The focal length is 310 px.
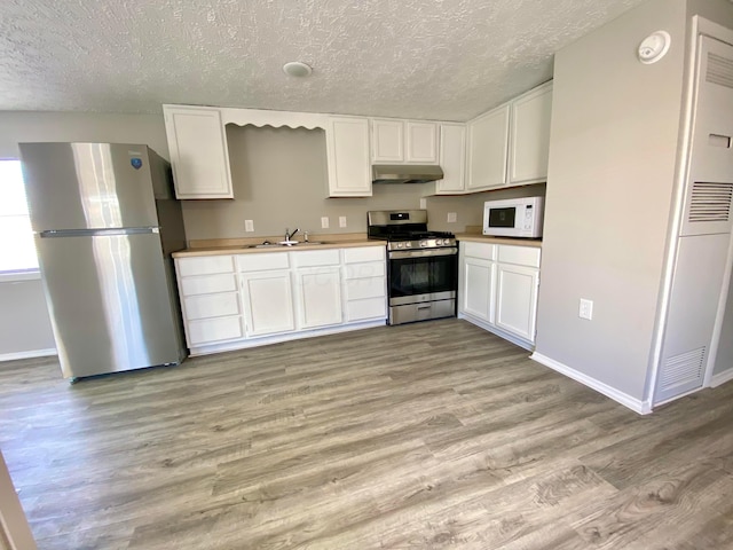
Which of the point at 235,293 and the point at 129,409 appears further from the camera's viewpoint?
the point at 235,293

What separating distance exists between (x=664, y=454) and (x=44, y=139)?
194 inches

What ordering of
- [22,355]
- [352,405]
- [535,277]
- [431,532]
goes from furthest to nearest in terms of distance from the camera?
[22,355] → [535,277] → [352,405] → [431,532]

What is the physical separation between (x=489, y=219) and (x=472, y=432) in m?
2.13

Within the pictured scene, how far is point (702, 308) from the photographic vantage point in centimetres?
184

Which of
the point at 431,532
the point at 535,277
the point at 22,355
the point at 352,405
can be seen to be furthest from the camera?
the point at 22,355

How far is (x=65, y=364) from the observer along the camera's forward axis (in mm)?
2381

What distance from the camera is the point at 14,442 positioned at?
1.74 meters

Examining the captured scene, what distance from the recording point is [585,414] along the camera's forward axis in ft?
5.85

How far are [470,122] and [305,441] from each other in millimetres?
3498

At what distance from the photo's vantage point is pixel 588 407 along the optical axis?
1846 mm

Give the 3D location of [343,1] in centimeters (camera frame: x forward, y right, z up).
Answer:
(151, -12, 134)

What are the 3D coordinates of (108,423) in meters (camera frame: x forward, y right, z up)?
(1.89, -1.58, -0.91)

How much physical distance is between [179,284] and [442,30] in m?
2.70

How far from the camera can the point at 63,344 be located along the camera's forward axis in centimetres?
237

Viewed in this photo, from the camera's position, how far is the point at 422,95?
8.90 ft

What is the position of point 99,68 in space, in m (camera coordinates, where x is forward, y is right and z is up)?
(2.03, -1.76, 1.36)

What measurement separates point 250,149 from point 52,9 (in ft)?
5.69

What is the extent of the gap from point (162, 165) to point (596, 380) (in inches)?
145

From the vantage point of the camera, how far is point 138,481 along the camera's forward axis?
4.74 ft

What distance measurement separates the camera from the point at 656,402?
1.84 metres

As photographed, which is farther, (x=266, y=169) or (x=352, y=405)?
(x=266, y=169)

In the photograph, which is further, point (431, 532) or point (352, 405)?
point (352, 405)
